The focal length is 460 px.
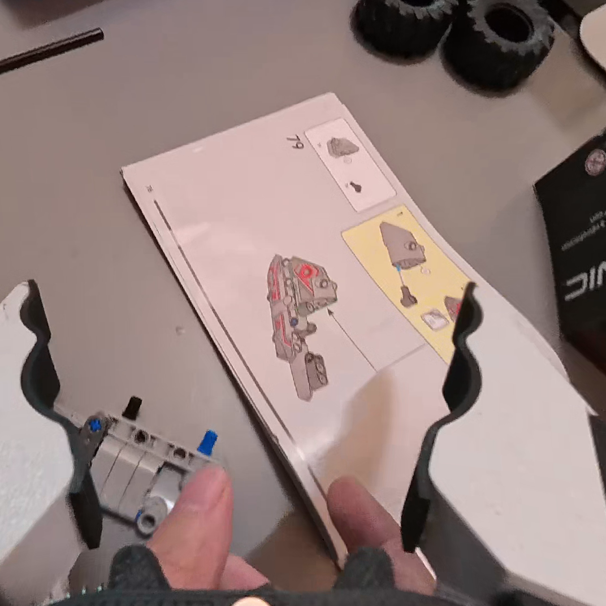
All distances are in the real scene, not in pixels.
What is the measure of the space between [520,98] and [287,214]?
0.564ft

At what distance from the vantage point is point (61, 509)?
63 mm

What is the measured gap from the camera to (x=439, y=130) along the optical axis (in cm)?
27.0

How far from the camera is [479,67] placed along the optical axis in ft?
0.911

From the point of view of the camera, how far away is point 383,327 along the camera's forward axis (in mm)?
211

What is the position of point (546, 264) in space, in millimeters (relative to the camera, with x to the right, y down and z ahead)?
(123, -20, 253)

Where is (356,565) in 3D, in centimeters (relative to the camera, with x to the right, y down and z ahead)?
(0.6, 3.4, 6.0)

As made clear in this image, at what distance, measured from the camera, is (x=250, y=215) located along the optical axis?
0.221m

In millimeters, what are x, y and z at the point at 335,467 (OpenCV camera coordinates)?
(11, 64, 177)

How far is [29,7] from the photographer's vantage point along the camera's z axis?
0.235m

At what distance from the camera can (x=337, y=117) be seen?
0.255 meters

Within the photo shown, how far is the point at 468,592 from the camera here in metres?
0.067

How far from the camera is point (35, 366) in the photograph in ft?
0.288

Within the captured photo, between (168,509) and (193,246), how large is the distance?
0.113 m
